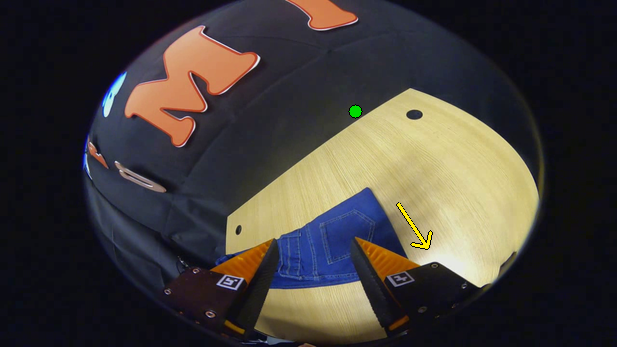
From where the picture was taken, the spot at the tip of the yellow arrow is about 7.4 inches away.
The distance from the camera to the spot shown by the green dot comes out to 17.7 inches.
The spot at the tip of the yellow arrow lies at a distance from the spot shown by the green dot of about 18.6 inches.
